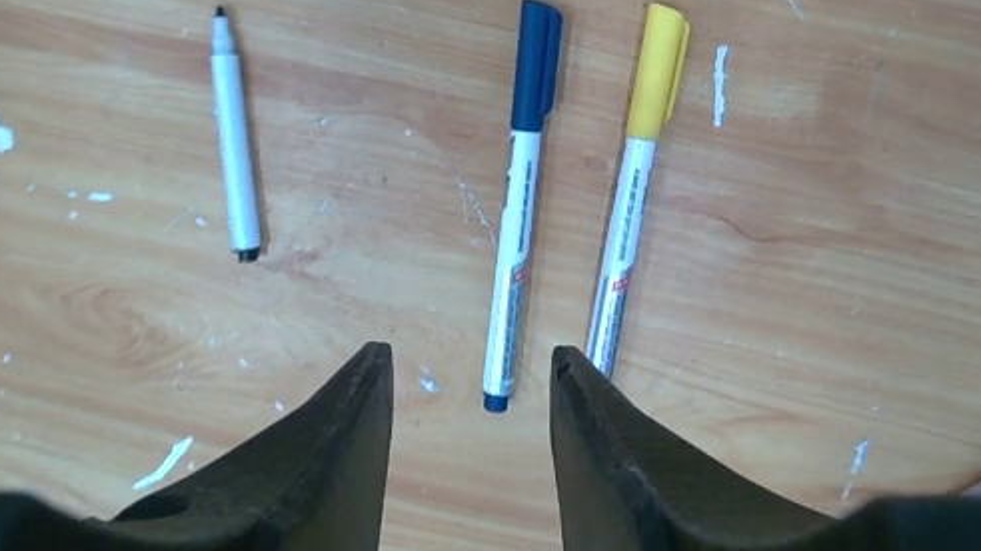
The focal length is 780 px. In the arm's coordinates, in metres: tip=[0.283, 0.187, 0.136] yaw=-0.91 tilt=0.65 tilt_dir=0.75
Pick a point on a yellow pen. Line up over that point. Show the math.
Yellow pen: at (664, 52)
Going straight down, the gripper lands at: (483, 235)
Offset right in the image ≈ 0.057 m
Offset up in the image ≈ 0.061 m
Image right, in the arm's axes = (cos(yaw), sin(yaw)) = (cos(-0.91), sin(-0.91)) = (0.614, -0.790)
Image up, in the arm's axes = (-sin(yaw), cos(yaw)) = (0.790, 0.614)
Move = offset right * image right + offset up * image up = 0.057 * (0.614, -0.790) + 0.061 * (0.790, 0.614) = (0.083, -0.008) m
New position = tip + move = (0.283, 0.187) + (0.083, -0.008) = (0.366, 0.179) m
Length of the move = sqrt(0.083^2 + (-0.008)^2) = 0.083 m
Lined up to begin with (within 0.02 m)? 0.083 >= 0.02, so no
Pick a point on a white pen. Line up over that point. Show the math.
White pen: at (228, 82)
Going straight down, the gripper lands at: (483, 235)
Offset right in the image ≈ -0.085 m
Offset up in the image ≈ 0.052 m
Image right, in the arm's axes = (cos(yaw), sin(yaw)) = (cos(-0.91), sin(-0.91)) = (0.614, -0.790)
Image up, in the arm's axes = (-sin(yaw), cos(yaw)) = (0.790, 0.614)
Move = offset right * image right + offset up * image up = -0.085 * (0.614, -0.790) + 0.052 * (0.790, 0.614) = (-0.011, 0.099) m
New position = tip + move = (0.283, 0.187) + (-0.011, 0.099) = (0.272, 0.286) m
Length of the move = sqrt((-0.011)^2 + 0.099^2) = 0.100 m
Lined up to begin with (within 0.02 m)? 0.100 >= 0.02, so no
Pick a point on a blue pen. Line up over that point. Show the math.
Blue pen: at (538, 22)
Going straight down, the gripper lands at: (483, 235)
Offset right in the image ≈ 0.018 m
Offset up in the image ≈ 0.070 m
Image right, in the arm's axes = (cos(yaw), sin(yaw)) = (cos(-0.91), sin(-0.91)) = (0.614, -0.790)
Image up, in the arm's axes = (-sin(yaw), cos(yaw)) = (0.790, 0.614)
Move = offset right * image right + offset up * image up = 0.018 * (0.614, -0.790) + 0.070 * (0.790, 0.614) = (0.066, 0.029) m
New position = tip + move = (0.283, 0.187) + (0.066, 0.029) = (0.349, 0.216) m
Length of the move = sqrt(0.066^2 + 0.029^2) = 0.072 m
Lined up to begin with (within 0.02 m)? 0.072 >= 0.02, so no
